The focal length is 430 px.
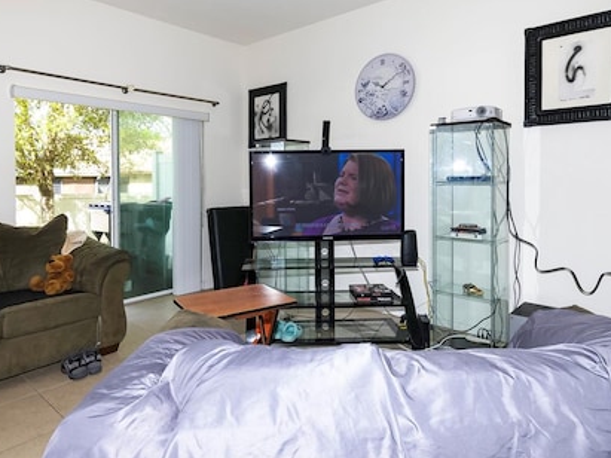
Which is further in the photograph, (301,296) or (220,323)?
(301,296)

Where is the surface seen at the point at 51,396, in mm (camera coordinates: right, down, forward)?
(-1460, 949, 2467)

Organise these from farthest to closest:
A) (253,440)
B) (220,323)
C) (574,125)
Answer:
(574,125), (220,323), (253,440)

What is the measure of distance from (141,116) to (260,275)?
200 centimetres

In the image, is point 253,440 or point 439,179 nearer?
point 253,440

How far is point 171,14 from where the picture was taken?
147 inches

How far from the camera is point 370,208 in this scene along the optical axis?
10.3 ft

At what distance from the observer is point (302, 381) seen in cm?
76

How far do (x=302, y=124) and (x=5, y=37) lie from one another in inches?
101

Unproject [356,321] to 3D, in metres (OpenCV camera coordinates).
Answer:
(0.37, 0.69, 3.30)

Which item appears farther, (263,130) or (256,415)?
(263,130)

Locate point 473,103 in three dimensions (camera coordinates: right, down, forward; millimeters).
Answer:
(1251, -949, 3183)

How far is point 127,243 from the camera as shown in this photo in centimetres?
408

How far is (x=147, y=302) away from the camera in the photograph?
13.9ft

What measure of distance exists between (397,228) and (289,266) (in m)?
0.86

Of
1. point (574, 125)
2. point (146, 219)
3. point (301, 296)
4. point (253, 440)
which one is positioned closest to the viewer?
point (253, 440)

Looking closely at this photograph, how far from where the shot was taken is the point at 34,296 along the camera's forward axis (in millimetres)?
2677

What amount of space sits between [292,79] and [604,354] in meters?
3.92

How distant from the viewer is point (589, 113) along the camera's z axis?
2673 mm

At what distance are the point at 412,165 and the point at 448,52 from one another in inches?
36.1

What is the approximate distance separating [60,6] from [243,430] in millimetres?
3799

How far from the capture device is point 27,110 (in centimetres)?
341

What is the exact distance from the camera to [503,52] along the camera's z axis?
3.00 meters
